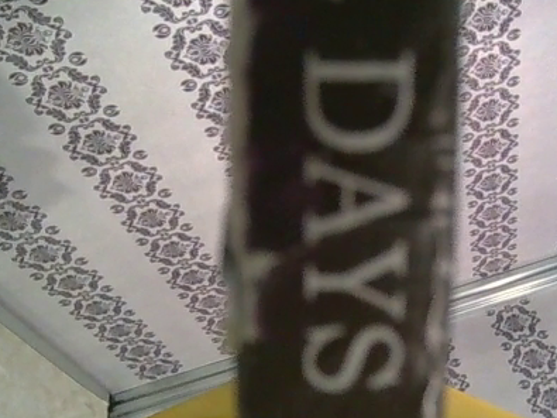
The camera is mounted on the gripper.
depth diff point (141, 221) - point (160, 60) (cm) = 14.1
point (61, 84) camera range (cm) = 51.5
point (28, 389) depth value (cm) = 68.0
farthest of point (106, 259) and point (205, 341) = point (205, 341)
distance between point (28, 389) and point (141, 221) (cm) = 24.0
